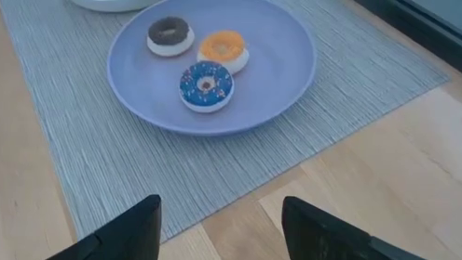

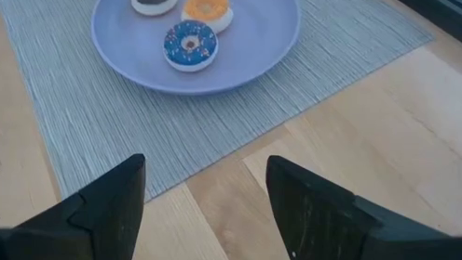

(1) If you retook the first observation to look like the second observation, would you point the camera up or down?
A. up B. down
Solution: B.
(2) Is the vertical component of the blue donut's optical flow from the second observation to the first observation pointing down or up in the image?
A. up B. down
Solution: B.
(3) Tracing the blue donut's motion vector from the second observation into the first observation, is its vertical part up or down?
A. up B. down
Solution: B.
